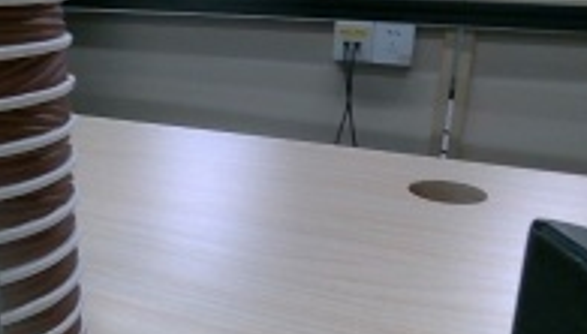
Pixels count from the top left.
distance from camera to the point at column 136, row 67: 1.7m
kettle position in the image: not in the image
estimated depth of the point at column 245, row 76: 1.6m
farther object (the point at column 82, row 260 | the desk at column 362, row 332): the point at column 82, row 260
